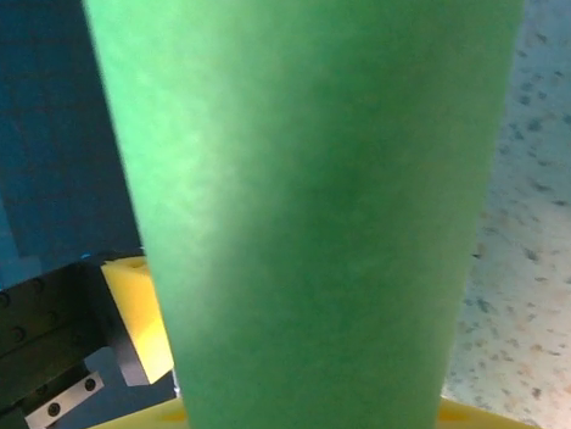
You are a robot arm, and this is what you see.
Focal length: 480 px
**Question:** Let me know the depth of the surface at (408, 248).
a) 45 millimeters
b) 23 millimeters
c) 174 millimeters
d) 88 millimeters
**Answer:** a)

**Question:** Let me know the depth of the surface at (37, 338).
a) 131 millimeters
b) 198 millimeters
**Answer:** b)

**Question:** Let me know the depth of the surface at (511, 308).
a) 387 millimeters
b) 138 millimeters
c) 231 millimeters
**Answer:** b)

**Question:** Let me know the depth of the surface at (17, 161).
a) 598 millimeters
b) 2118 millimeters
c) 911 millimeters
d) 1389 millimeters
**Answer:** a)

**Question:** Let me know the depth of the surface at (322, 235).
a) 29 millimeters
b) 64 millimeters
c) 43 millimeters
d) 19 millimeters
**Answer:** c)

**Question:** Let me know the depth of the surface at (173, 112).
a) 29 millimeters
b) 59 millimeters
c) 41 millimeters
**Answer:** c)

